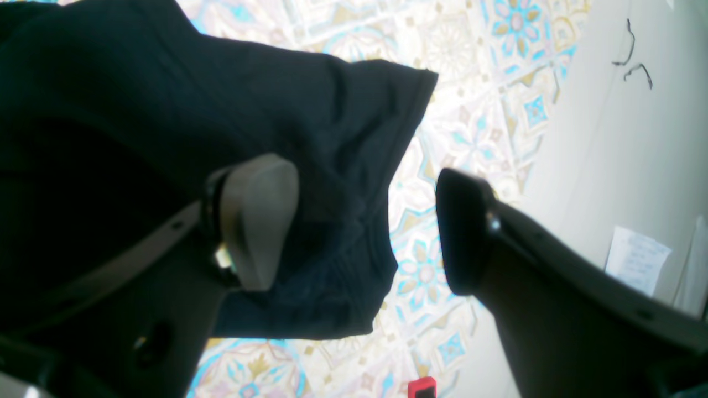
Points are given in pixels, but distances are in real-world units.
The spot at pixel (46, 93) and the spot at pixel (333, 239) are 7 in apart.
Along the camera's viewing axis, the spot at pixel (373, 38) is 9 in out.
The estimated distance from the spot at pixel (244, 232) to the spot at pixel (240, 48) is 7 in.
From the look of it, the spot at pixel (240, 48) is 8 in from the camera.
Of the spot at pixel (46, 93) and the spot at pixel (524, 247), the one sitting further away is the spot at pixel (46, 93).
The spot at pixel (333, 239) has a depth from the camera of 9 in.
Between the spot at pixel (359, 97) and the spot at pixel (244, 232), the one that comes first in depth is the spot at pixel (244, 232).
